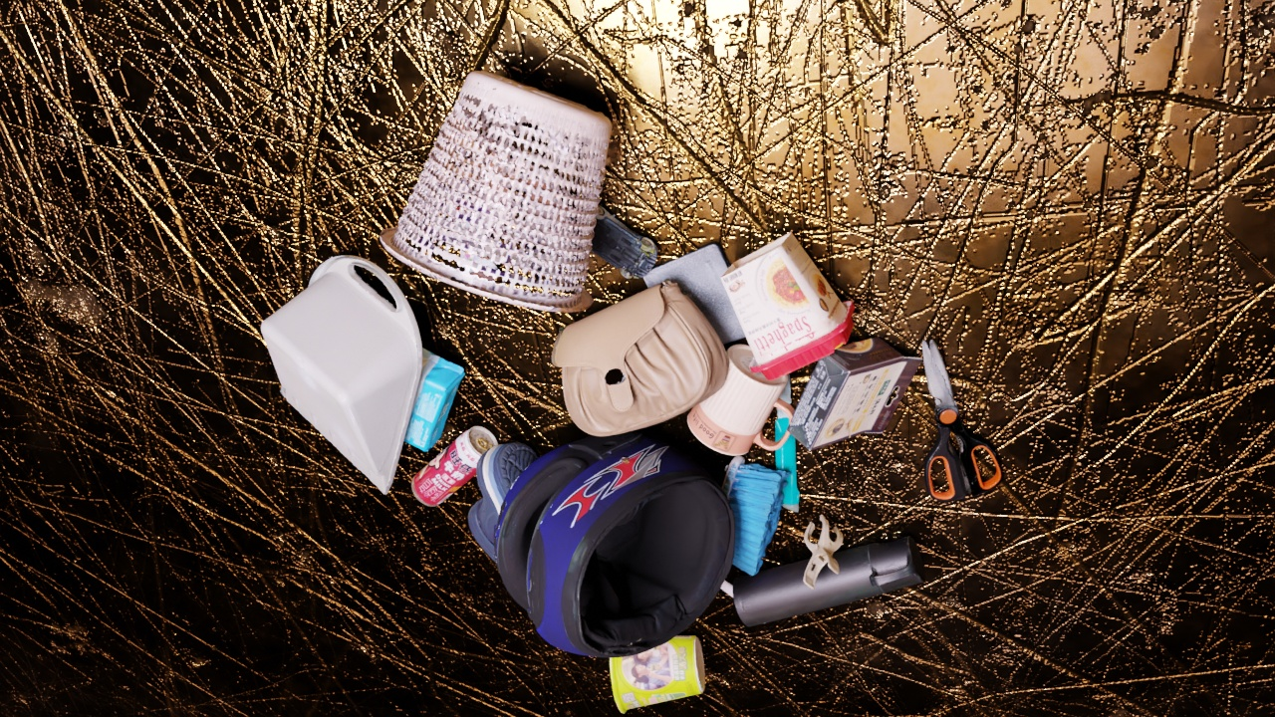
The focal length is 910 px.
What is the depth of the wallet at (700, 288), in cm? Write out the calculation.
Opposite edges: (689, 253), (728, 344)
Real size parallel to the image plane: about 11.5 cm
Apparent size = sqrt((728 - 689)^2 + (344 - 253)^2) = 99 px
Depth = focal length * real size / apparent size = 910 * 11.5 / 99 = 105.7 cm
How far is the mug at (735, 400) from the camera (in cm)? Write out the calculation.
Opposite edges: (750, 349), (696, 438)
Real size parallel to the image plane: about 12.2 cm
Apparent size = sqrt((750 - 696)^2 + (438 - 349)^2) = 104 px
Depth = focal length * real size / apparent size = 910 * 12.2 / 104 = 106.8 cm
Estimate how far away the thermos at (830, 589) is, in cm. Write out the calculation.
Opposite edges: (734, 605), (919, 557)
Real size parallel to the image plane: about 24.7 cm
Apparent size = sqrt((919 - 734)^2 + (605 - 557)^2) = 191 px
Depth = focal length * real size / apparent size = 910 * 24.7 / 191 = 117.7 cm
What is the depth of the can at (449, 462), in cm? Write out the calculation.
Opposite edges: (417, 499), (492, 432)
Real size parallel to the image plane: about 13.5 cm
Apparent size = sqrt((492 - 417)^2 + (499 - 432)^2) = 101 px
Depth = focal length * real size / apparent size = 910 * 13.5 / 101 = 121.6 cm
